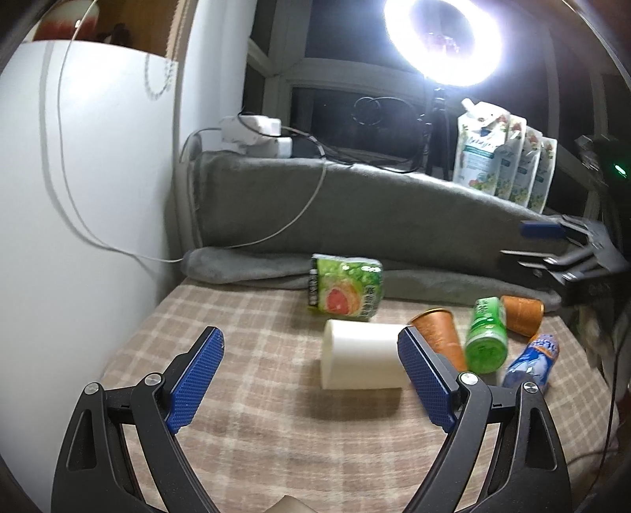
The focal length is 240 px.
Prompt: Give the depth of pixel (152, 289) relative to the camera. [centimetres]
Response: 36.3 centimetres

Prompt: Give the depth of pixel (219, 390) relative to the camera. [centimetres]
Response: 21.5 centimetres

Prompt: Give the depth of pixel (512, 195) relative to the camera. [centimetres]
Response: 43.4 centimetres

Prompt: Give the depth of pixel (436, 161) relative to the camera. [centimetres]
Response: 40.5 centimetres

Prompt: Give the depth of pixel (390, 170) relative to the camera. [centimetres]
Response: 36.9 centimetres

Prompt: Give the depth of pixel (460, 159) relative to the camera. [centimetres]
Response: 45.0 centimetres

